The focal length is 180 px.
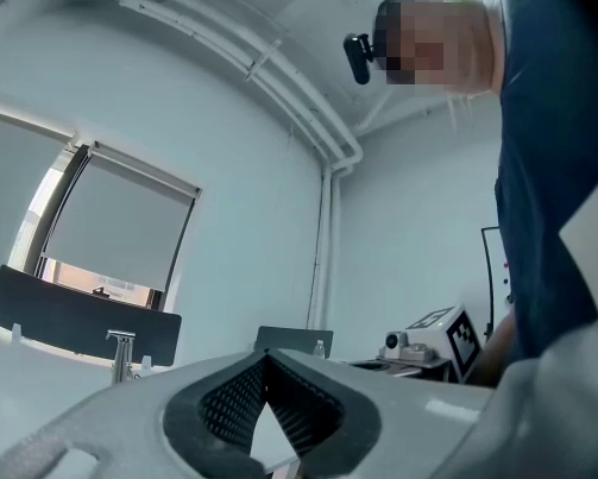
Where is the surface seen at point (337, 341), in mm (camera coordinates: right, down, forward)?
(350, 869, 1397)

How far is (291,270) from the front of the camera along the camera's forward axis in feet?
4.513

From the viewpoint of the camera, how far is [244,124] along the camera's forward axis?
1341mm

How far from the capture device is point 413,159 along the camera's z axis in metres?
1.677

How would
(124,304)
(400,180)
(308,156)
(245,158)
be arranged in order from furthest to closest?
(308,156), (400,180), (245,158), (124,304)

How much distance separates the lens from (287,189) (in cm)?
153.5

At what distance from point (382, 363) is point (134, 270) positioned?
1106 mm

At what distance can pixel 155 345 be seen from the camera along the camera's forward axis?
1.662 ft

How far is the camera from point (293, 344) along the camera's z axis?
3.472 ft

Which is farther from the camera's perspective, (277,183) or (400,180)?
(400,180)

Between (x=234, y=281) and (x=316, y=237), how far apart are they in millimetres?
946

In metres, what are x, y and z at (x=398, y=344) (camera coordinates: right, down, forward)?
(0.116, 0.113, 0.172)

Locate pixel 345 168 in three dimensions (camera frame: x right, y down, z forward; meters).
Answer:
(0.555, -0.845, 2.093)

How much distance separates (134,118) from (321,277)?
1.766 meters

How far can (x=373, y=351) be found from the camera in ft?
3.974

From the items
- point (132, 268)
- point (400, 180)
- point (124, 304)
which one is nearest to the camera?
point (124, 304)

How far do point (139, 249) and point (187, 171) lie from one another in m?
0.534

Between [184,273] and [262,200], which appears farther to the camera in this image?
[262,200]

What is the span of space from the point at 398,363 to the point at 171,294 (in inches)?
37.92

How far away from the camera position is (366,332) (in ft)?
4.304

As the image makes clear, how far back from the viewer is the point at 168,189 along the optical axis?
3.057 feet

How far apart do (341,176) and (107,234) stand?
2221mm

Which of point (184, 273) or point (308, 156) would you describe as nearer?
point (184, 273)
